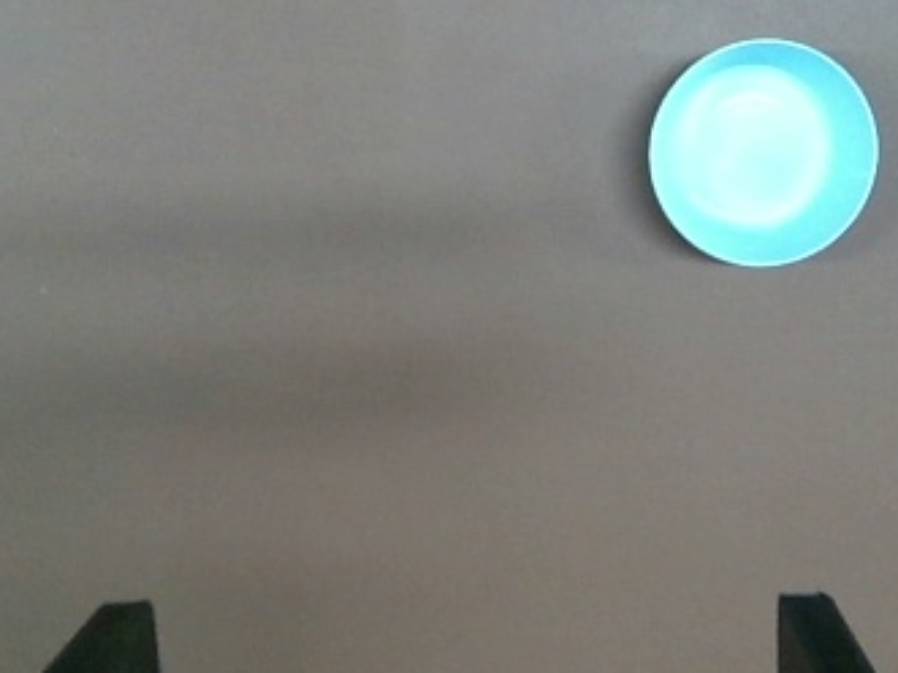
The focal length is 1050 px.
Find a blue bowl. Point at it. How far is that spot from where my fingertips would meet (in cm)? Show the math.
Where the fingertips would meet: pixel (469, 614), depth: about 16.4 cm
Blue bowl: pixel (760, 153), depth: about 58.8 cm
Forward = object depth - fingertip depth = 58.8 - 16.4 = 42.4 cm
Right of the fingertips: about 13.5 cm
Down from the fingertips: about -10.4 cm
Straight-line distance = sqrt(forward^2 + right^2 + down^2) = sqrt(42.4^2 + 13.5^2 + (-10.4)^2) = 45.7 cm
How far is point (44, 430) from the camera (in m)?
0.634
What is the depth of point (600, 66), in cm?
59.0
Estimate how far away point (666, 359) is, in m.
0.615
